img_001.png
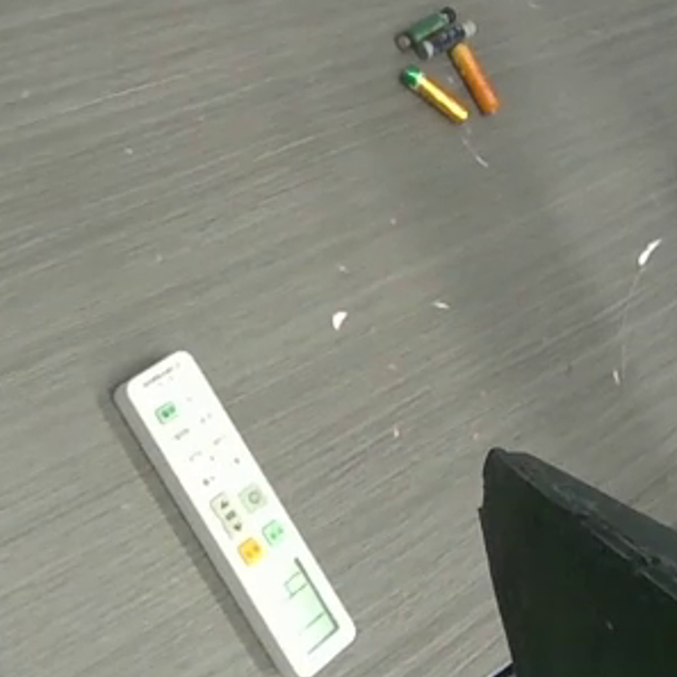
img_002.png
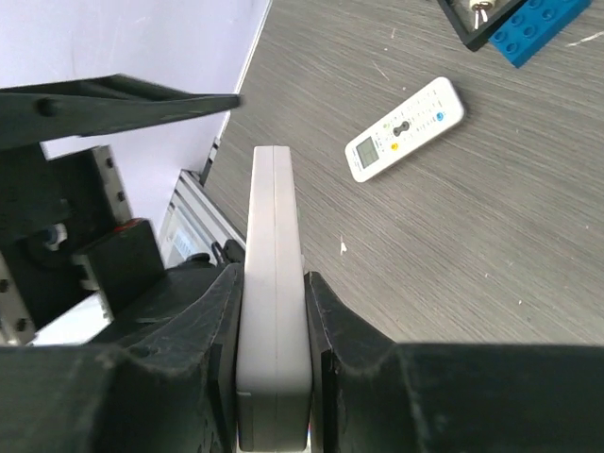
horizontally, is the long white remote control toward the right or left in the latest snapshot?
right
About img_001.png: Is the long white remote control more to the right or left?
left
